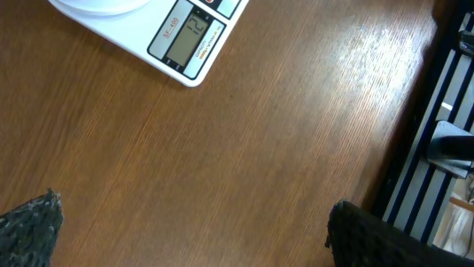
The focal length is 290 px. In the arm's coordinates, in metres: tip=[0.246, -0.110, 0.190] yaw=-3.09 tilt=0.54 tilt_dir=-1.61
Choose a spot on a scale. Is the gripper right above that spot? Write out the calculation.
Scale: at (167, 11)
Where the gripper would land: (188, 161)
Error right in the picture ≈ -0.022 m
Error up in the picture ≈ 0.148 m
Picture right, in the arm's axes = (cos(yaw), sin(yaw)) = (cos(-3.09), sin(-3.09)) = (-0.999, -0.052)
Picture up, in the arm's axes = (-sin(yaw), cos(yaw)) = (0.052, -0.999)
Move = error right × picture right + error up × picture up = -0.022 × (-0.999, -0.052) + 0.148 × (0.052, -0.999) = (0.030, -0.147) m
Target = tip + move = (0.246, -0.110) + (0.030, -0.147) = (0.276, -0.257) m
Length of the move = √(0.030² + (-0.147)²) = 0.150 m
Lined up (within 0.02 m)? 0.150 ≥ 0.02, so no
